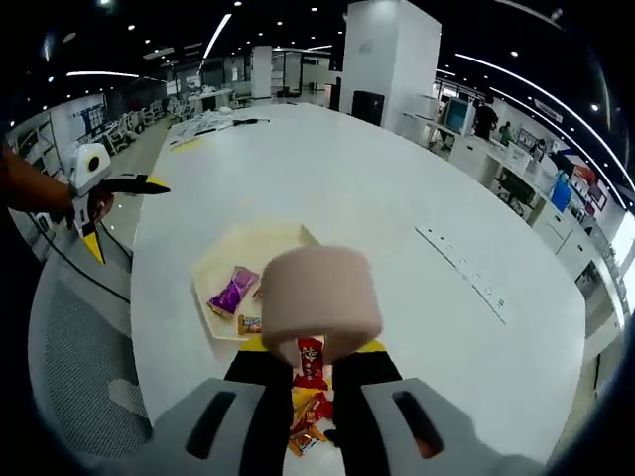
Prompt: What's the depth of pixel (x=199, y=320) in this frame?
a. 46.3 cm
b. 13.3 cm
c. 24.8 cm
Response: c.

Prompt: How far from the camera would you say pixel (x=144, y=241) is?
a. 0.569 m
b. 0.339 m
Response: b.

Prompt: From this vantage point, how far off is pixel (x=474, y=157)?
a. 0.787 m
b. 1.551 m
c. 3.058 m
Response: b.

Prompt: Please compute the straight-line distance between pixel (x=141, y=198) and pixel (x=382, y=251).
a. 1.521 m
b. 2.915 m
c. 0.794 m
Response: b.

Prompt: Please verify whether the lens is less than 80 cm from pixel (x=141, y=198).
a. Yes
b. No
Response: b.

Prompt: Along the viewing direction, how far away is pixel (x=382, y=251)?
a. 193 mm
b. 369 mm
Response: b.

